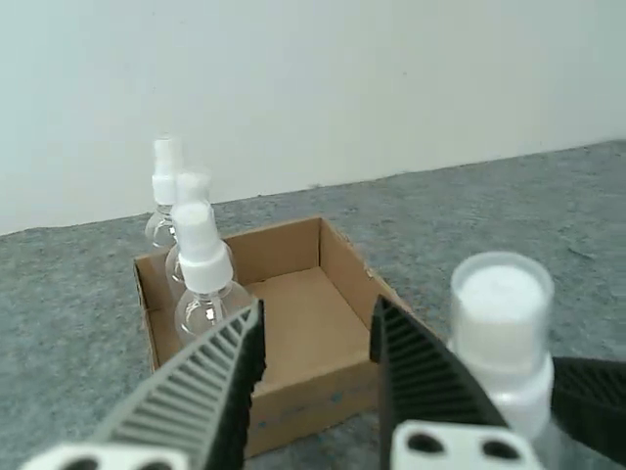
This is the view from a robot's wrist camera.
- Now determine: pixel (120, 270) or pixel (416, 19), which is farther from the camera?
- Pixel (416, 19)
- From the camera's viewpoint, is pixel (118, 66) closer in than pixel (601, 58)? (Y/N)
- Y
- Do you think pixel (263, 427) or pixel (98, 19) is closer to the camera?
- Pixel (263, 427)
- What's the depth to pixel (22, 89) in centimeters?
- 38.4cm
